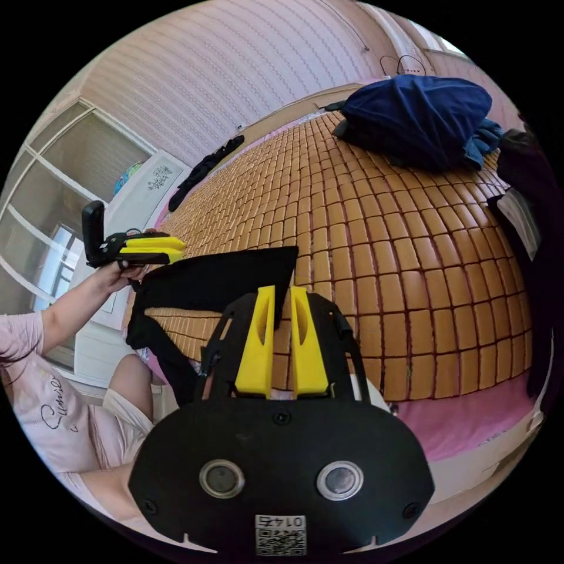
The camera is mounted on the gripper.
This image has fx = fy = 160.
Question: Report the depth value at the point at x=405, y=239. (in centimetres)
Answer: Approximately 14.5 cm.

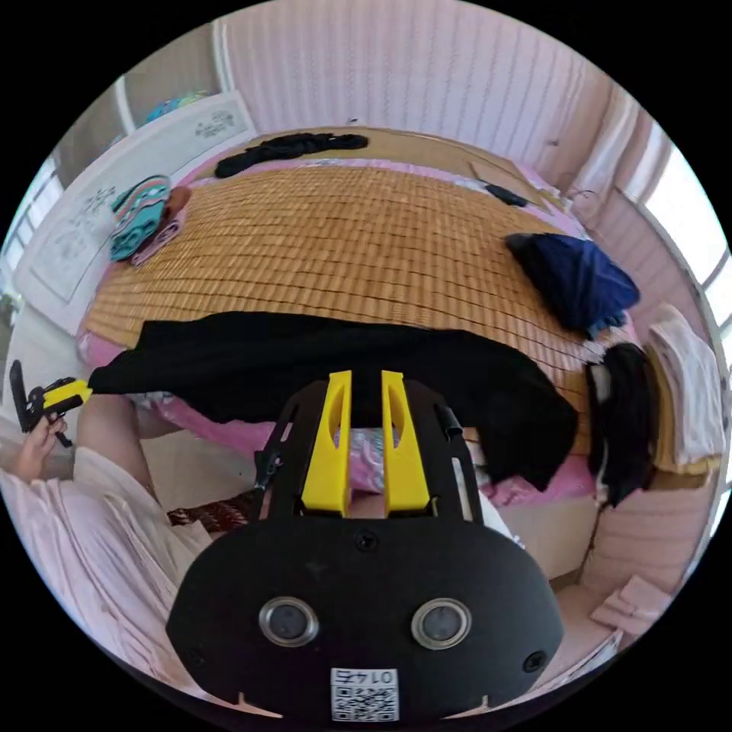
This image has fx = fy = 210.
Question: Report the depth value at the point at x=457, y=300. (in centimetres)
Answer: Approximately 35.9 cm.

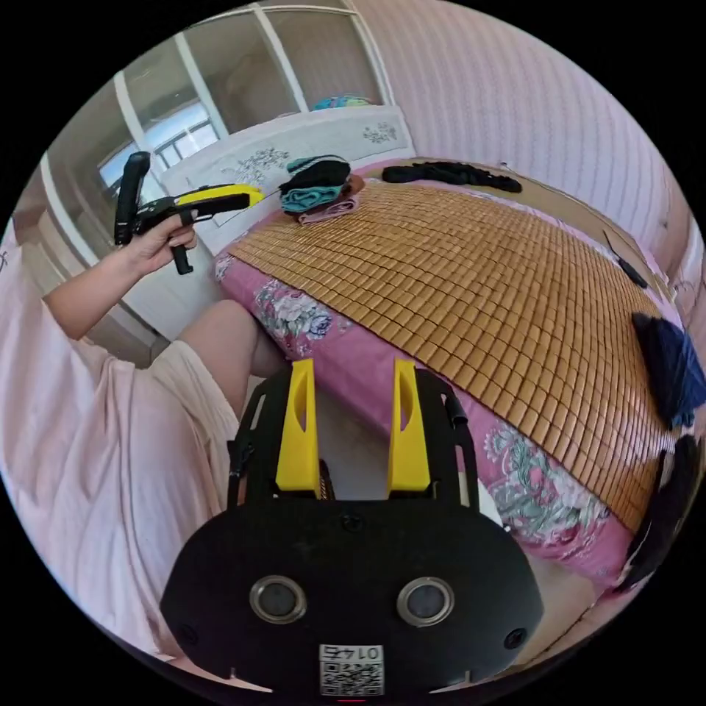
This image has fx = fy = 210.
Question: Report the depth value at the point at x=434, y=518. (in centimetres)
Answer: Approximately 4.3 cm.

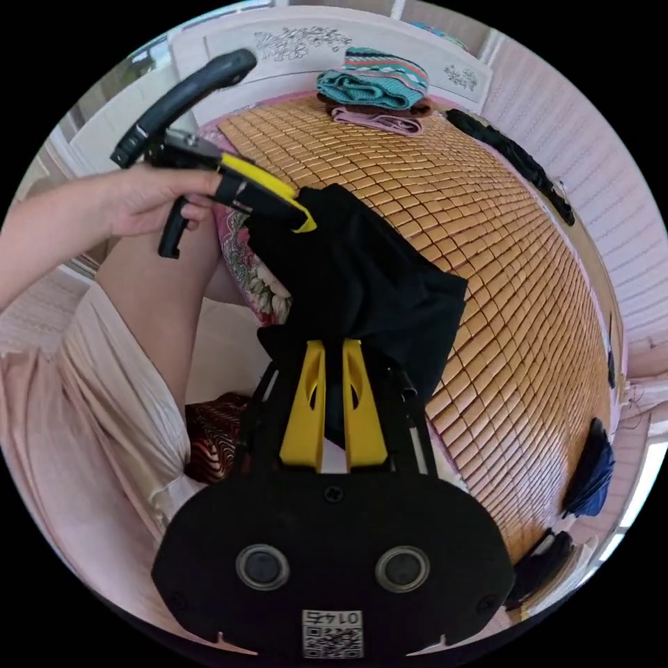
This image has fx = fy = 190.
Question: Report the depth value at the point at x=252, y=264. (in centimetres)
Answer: Approximately 19.0 cm.

